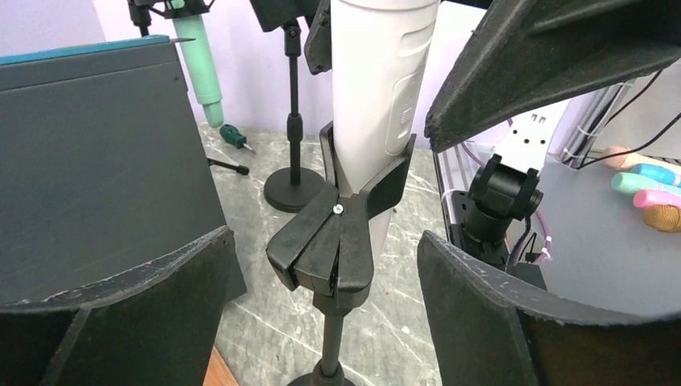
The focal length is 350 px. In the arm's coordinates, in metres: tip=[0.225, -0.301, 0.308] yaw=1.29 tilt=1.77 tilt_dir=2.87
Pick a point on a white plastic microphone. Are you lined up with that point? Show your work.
White plastic microphone: pixel (381, 28)
Going straight down, the gripper lands at: (325, 235)
Offset right in the picture ≈ 0.014 m
Offset up in the picture ≈ 0.004 m
Picture right, in the arm's axes = (cos(yaw), sin(yaw)) = (cos(1.29), sin(1.29)) = (0.277, 0.961)
Picture up, in the arm's axes = (-sin(yaw), cos(yaw)) = (-0.961, 0.277)
Move = offset right × picture right + offset up × picture up = 0.014 × (0.277, 0.961) + 0.004 × (-0.961, 0.277) = (0.000, 0.015) m
Target = tip + move = (0.225, -0.301) + (0.000, 0.015) = (0.225, -0.286) m
Length of the move = √(0.000² + 0.015²) = 0.015 m
Lined up (within 0.02 m)? 0.015 < 0.02, so yes
